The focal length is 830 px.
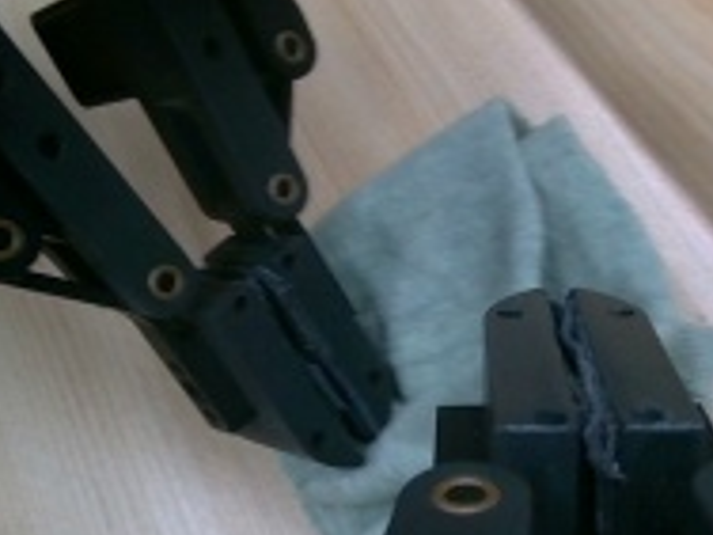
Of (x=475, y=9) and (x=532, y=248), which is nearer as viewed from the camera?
(x=532, y=248)

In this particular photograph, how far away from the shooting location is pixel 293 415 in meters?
0.136

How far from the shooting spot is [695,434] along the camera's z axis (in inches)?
2.48

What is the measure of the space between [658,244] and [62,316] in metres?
0.134

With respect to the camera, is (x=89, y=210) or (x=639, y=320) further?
(x=89, y=210)

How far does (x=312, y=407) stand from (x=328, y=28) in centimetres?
11.7

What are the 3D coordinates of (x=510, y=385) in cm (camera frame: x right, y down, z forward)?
(1.4, 1.1, 7.4)

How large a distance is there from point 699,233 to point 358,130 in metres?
0.084

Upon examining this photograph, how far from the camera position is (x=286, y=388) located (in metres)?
0.135

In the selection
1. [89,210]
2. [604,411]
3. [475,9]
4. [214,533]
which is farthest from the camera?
[475,9]

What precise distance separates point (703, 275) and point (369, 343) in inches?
2.88

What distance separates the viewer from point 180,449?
17.6 cm

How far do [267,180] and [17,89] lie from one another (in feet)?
0.129

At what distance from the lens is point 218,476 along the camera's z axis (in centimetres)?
17.1

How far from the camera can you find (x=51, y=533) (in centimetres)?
17.5

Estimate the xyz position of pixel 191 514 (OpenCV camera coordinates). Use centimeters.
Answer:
(-3.2, 4.9, 16.9)

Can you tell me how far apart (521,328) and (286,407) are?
0.060 metres

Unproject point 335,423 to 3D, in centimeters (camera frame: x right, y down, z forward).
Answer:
(-0.3, 2.7, 14.2)

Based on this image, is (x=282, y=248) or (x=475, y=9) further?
(x=475, y=9)

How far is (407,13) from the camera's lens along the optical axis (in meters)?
0.215

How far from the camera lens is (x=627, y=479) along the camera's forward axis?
2.53 inches

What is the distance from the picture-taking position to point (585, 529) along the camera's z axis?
6.9 centimetres

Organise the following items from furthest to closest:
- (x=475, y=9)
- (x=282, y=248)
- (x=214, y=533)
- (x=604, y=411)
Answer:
(x=475, y=9)
(x=214, y=533)
(x=282, y=248)
(x=604, y=411)
